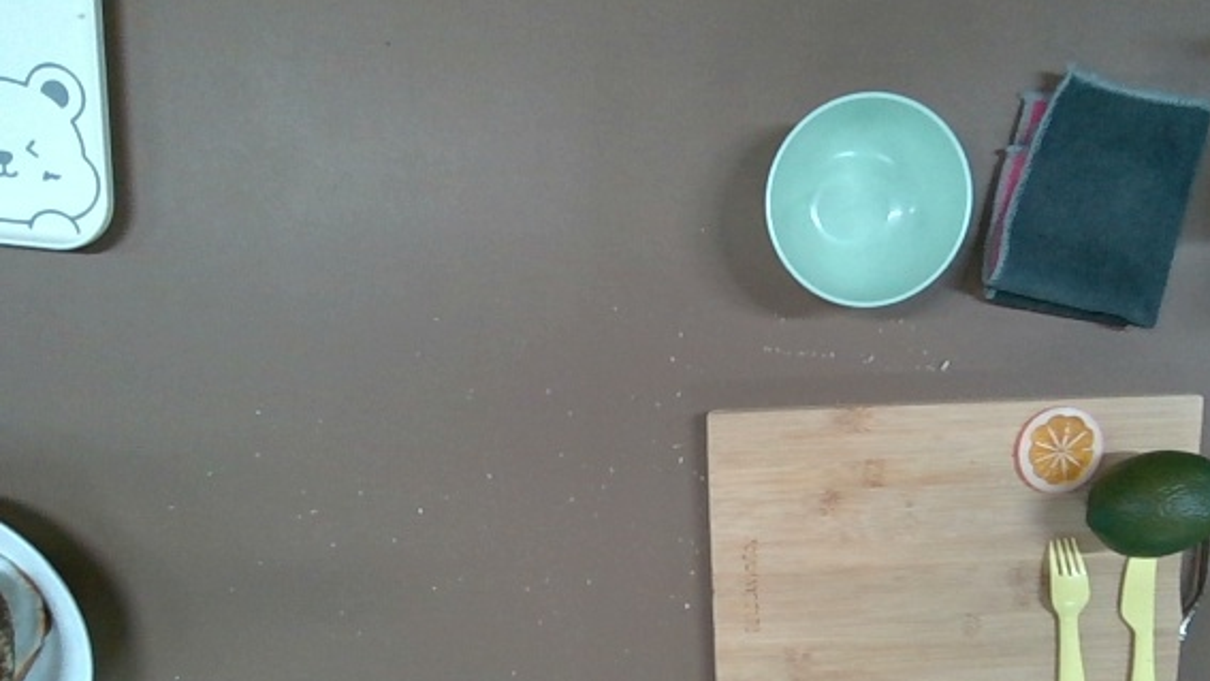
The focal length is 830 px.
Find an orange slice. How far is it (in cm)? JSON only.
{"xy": [1059, 447], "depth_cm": 53.7}
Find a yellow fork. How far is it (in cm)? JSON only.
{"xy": [1070, 586], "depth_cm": 55.1}
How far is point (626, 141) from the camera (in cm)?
51.7
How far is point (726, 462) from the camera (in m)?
0.55
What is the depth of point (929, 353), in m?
0.54
